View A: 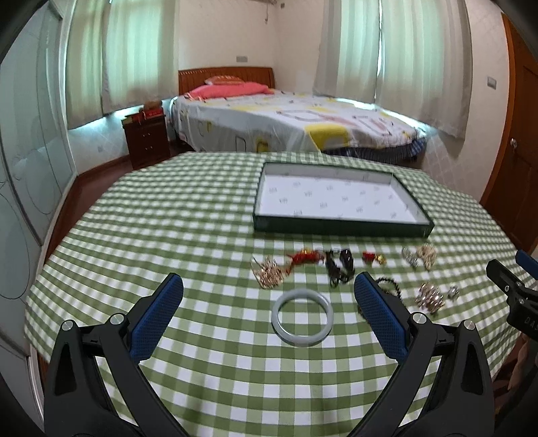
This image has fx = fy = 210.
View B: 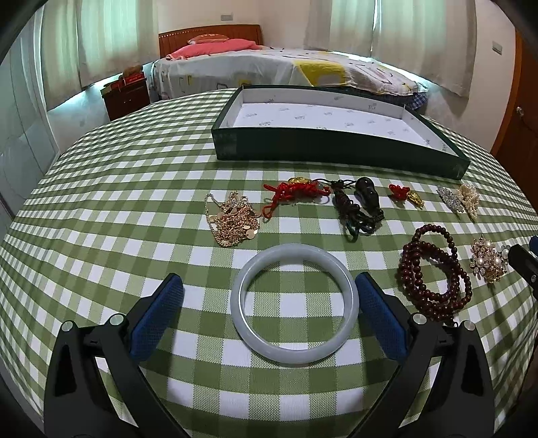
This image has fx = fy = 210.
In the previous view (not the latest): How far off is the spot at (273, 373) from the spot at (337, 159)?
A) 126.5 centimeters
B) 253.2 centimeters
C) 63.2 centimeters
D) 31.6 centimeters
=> C)
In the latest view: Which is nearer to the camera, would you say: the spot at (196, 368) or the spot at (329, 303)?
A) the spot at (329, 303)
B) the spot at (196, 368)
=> B)
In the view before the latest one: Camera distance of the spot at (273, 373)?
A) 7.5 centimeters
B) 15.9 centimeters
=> B)
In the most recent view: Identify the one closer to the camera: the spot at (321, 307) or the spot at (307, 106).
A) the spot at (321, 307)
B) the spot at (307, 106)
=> A)
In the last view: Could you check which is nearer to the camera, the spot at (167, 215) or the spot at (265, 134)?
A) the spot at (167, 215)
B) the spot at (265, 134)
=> A)
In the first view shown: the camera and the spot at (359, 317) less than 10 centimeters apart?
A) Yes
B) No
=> B)
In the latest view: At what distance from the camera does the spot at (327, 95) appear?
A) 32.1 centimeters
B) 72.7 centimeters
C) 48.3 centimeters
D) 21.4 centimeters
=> A)
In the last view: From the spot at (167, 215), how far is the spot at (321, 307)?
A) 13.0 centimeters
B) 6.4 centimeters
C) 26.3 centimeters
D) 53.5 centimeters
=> A)
